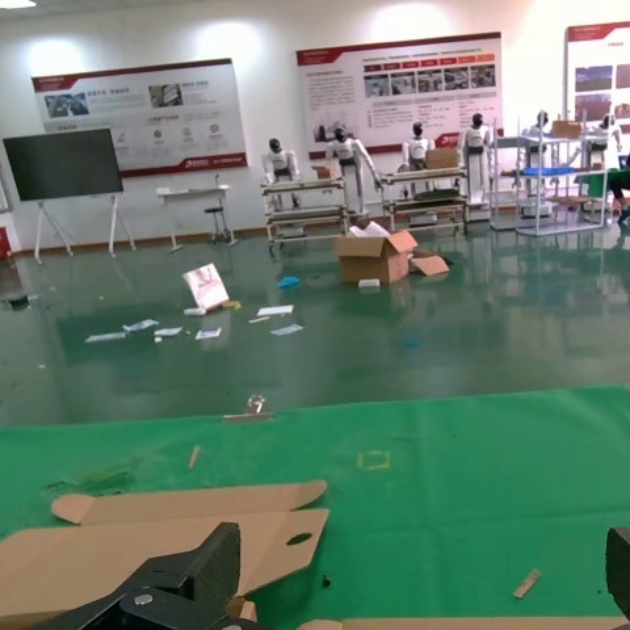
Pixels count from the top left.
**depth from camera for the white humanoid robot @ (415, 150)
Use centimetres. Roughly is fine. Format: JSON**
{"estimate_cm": 645}

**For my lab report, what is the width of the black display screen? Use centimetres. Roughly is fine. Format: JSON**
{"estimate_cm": 73}

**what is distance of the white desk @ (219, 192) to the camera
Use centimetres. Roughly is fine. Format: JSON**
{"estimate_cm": 651}

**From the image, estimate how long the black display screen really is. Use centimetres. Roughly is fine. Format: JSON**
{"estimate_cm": 121}

